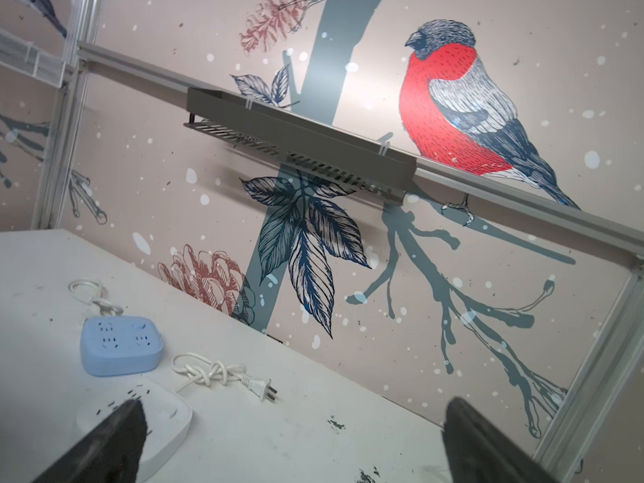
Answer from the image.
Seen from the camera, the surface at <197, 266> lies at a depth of 0.691m.
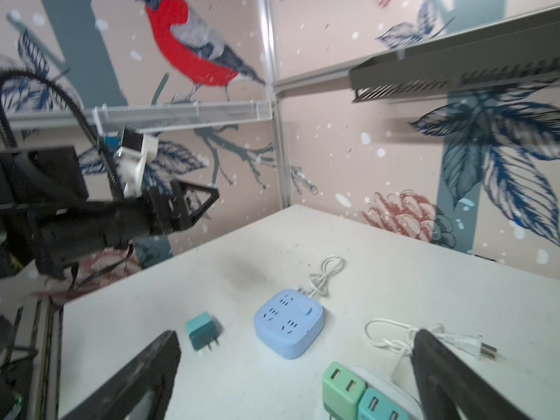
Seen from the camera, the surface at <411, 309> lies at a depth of 0.397m.
